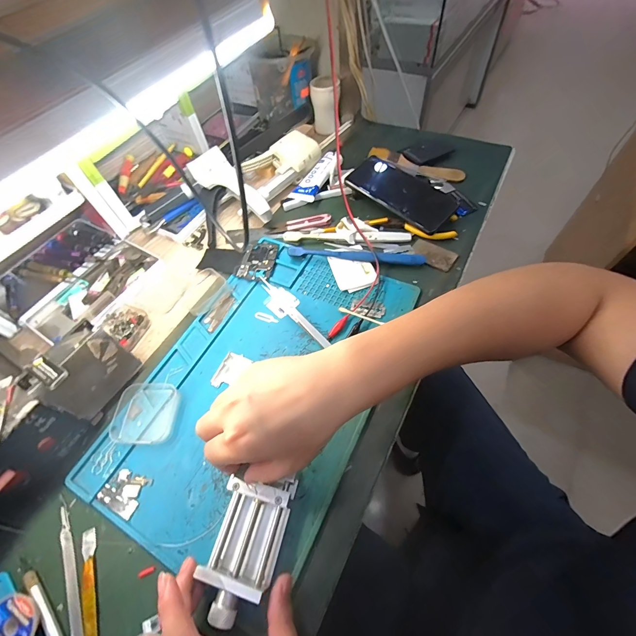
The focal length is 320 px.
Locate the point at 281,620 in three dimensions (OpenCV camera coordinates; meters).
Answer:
(-0.027, 0.222, 0.233)

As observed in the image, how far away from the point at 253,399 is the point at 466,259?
351 mm

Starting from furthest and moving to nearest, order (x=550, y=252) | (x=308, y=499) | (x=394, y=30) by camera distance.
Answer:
(x=550, y=252) → (x=394, y=30) → (x=308, y=499)

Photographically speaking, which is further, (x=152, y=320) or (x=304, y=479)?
(x=152, y=320)

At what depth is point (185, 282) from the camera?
1.486 feet

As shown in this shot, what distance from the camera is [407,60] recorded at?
41.74 inches

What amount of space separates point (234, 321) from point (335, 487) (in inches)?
8.96

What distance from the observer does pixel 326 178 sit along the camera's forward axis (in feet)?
1.728

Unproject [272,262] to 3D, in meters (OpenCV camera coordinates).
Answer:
(-0.065, -0.080, 0.453)

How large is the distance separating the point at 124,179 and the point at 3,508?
47.3cm

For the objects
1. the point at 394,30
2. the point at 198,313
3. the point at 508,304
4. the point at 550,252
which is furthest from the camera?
the point at 550,252

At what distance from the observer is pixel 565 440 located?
945 mm

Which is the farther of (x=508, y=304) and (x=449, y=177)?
(x=449, y=177)

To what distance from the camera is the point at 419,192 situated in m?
0.477

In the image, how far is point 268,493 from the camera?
276 mm

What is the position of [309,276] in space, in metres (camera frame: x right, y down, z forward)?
(-0.011, -0.058, 0.441)

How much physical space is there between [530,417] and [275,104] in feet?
3.616

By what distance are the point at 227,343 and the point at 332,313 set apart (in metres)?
0.137

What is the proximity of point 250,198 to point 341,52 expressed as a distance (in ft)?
1.019

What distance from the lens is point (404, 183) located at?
48.2 centimetres

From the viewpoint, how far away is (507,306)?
0.816 feet

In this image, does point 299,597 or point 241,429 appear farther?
point 299,597

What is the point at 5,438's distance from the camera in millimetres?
267
